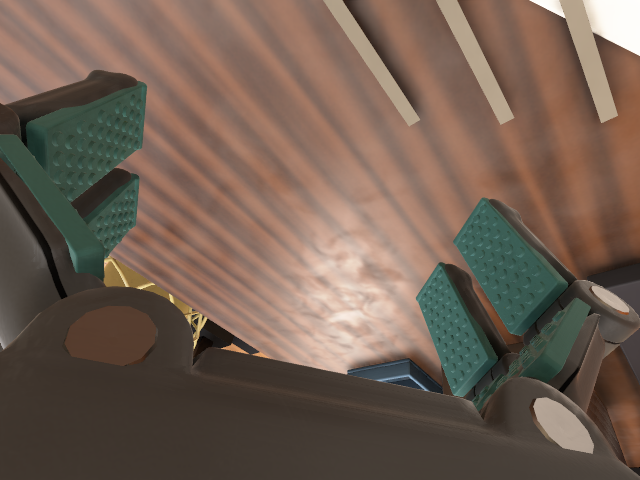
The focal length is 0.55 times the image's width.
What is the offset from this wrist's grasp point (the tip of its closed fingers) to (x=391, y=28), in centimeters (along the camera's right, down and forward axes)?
(4.4, -10.6, 7.1)

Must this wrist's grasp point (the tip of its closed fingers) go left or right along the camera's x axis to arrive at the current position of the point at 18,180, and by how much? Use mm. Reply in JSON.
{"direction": "left", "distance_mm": 39}

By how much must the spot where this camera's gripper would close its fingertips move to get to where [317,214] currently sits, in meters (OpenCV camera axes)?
(0.003, -0.011, 0.180)

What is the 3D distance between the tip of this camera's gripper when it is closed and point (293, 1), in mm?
139

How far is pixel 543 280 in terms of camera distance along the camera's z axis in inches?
3.68

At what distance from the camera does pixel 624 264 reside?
292 mm

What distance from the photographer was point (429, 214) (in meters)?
0.288

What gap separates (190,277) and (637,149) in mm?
403

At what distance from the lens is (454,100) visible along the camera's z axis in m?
0.222

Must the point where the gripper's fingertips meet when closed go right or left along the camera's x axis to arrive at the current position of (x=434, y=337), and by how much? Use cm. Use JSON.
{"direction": "right", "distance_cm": 4.7}

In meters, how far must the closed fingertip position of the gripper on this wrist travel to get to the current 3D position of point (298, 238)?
0.206

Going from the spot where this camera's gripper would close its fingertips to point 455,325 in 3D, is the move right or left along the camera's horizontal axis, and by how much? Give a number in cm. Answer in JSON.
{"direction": "right", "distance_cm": 5.1}

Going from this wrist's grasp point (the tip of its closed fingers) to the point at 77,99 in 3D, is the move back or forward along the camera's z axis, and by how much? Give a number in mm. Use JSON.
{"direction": "back", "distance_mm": 50}

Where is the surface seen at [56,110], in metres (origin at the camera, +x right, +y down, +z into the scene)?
(-0.054, -0.027, 0.074)

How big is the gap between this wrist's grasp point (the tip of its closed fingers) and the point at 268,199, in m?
0.183

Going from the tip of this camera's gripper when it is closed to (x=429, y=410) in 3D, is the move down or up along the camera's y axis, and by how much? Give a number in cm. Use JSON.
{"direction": "down", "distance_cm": 3.3}

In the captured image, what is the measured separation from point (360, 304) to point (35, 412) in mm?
376

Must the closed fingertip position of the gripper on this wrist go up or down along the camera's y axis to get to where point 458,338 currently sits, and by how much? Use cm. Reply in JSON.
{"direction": "down", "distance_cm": 4.3}

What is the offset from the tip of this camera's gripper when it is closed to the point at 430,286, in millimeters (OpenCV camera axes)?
(49, 29, 15)

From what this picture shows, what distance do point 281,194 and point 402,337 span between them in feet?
0.781
